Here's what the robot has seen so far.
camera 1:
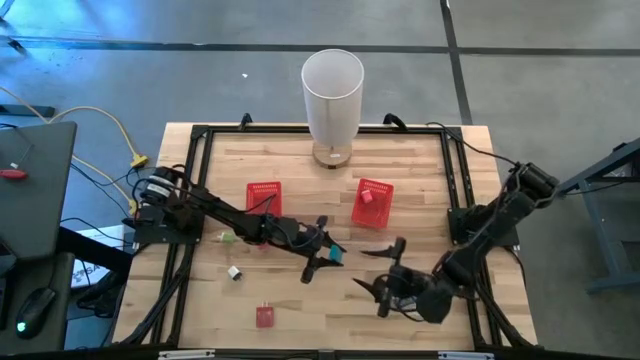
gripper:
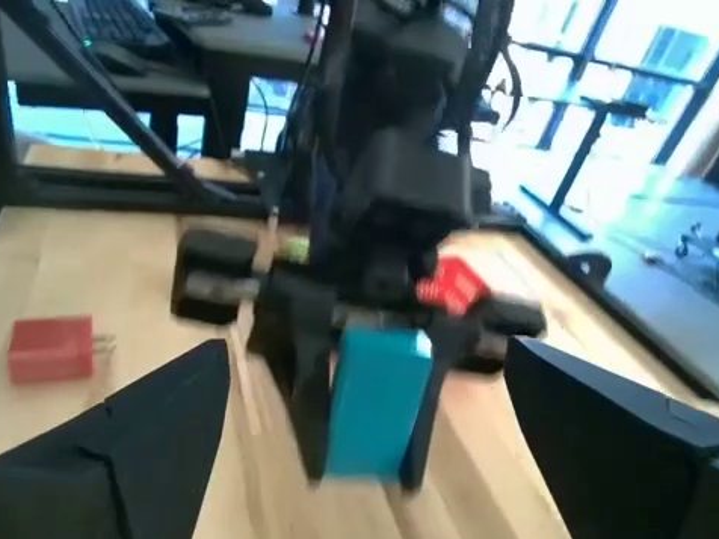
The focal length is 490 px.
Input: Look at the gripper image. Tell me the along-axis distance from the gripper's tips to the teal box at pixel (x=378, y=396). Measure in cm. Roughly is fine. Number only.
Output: 7
